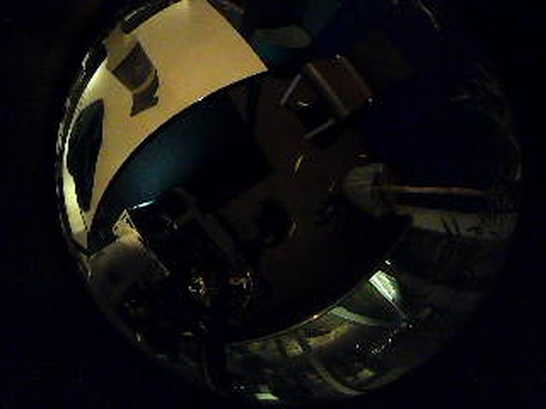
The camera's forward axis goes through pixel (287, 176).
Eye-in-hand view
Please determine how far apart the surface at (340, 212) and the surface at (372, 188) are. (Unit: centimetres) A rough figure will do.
52 cm
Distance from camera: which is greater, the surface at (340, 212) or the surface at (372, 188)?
the surface at (340, 212)
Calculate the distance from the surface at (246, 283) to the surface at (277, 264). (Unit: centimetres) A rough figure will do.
58 cm
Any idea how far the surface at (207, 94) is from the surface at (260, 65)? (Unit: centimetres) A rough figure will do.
14 cm
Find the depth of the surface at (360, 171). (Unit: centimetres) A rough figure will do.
118 cm
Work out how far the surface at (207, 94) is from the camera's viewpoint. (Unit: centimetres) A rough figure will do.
20 cm
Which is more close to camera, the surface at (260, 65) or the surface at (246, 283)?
the surface at (260, 65)
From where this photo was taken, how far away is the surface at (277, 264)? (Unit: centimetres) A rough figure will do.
108 cm
